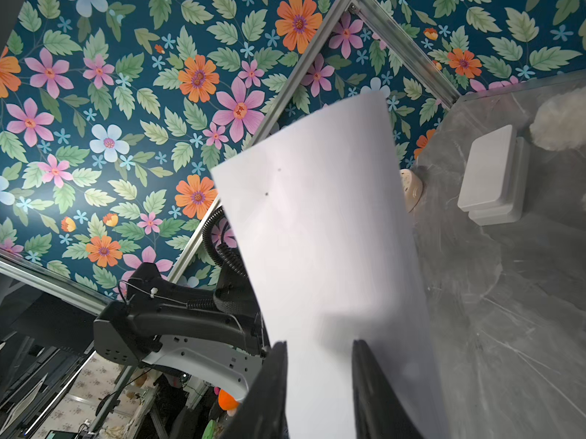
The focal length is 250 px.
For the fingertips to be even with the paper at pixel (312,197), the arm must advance 2.3 cm.
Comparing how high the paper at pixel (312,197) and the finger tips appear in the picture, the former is higher.
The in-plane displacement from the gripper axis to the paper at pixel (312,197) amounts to 0.1 cm left and 5.2 cm up.
